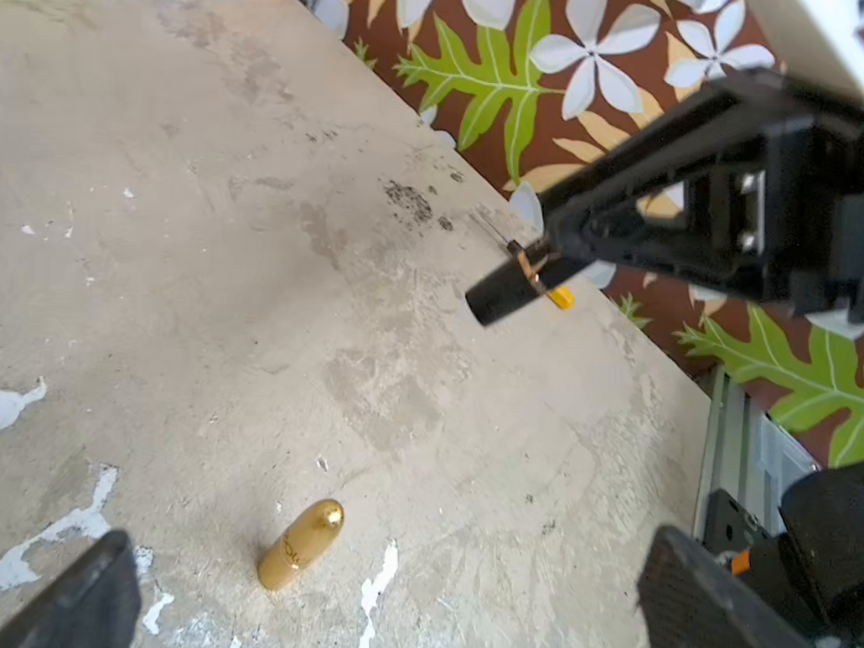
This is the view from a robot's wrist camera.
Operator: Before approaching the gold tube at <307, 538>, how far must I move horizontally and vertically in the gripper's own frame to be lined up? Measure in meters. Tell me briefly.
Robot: Move 0.042 meters left and 0.140 meters down.
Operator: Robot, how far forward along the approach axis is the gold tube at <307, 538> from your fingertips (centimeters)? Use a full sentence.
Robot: Only counting the approach direction, the gold tube at <307, 538> is forward of the fingertip plane by 10.9 centimeters.
